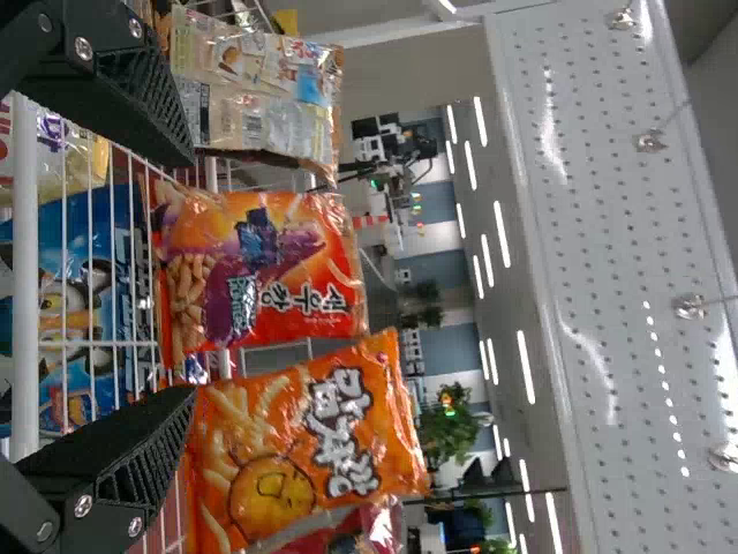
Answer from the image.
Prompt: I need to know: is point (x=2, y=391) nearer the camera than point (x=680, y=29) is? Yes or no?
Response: yes

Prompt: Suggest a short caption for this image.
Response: Robot gripper facing bagged snacks on a wire rack

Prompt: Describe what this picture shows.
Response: A sideways view from a robot gripper shows colorful snack bags on a white wire rack, with a pale perforated panel and a room with ceiling lights beyond.

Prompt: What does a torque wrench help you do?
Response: It helps you tighten a bolt or nut to a chosen torque.

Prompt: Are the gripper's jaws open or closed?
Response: The gripper's jaws are open, with a gap between them.

